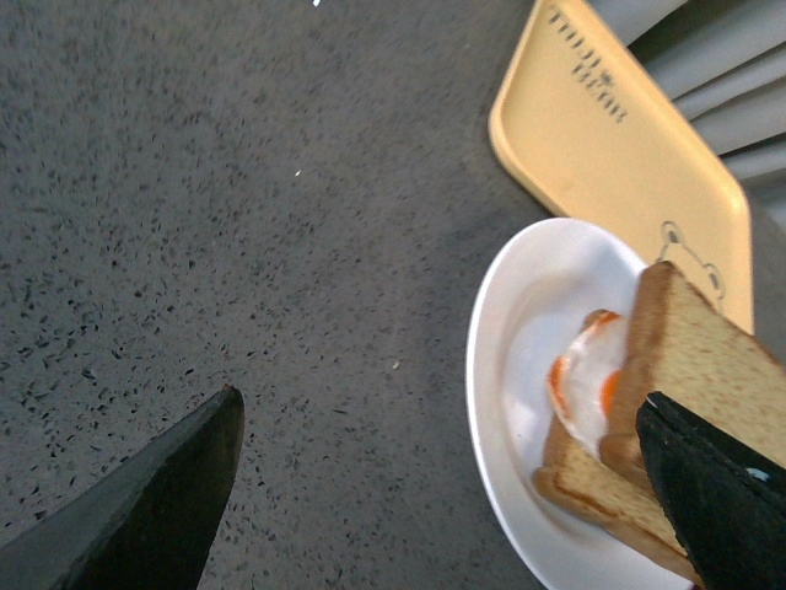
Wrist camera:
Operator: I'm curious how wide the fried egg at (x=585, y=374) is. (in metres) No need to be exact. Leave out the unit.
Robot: 0.03
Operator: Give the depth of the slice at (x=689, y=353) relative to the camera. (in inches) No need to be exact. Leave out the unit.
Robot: 9
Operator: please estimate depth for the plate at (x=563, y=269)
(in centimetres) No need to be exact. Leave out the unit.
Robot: 27
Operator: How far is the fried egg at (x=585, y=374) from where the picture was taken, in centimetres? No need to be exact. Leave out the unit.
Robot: 25
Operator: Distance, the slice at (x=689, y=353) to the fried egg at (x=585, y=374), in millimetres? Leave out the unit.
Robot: 49
